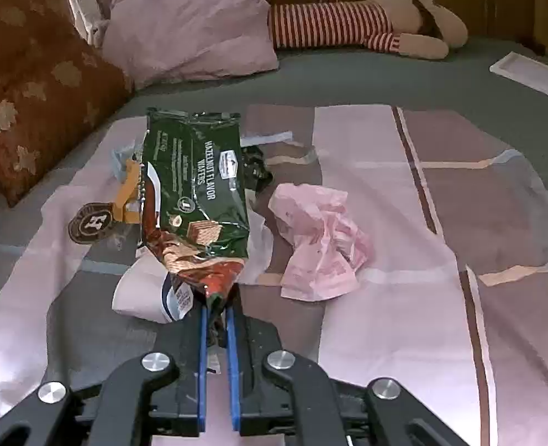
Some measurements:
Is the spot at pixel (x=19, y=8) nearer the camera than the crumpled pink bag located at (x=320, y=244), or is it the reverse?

crumpled pink bag located at (x=320, y=244)

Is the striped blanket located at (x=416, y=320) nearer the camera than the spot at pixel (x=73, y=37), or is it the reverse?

striped blanket located at (x=416, y=320)

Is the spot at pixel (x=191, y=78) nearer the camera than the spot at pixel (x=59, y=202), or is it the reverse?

spot at pixel (x=59, y=202)

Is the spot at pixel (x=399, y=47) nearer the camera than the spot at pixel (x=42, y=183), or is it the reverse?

spot at pixel (x=42, y=183)

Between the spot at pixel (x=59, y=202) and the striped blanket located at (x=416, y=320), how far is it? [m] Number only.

0.49

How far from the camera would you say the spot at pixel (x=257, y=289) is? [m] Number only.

0.32

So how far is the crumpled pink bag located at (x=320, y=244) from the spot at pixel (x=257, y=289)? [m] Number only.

0.07

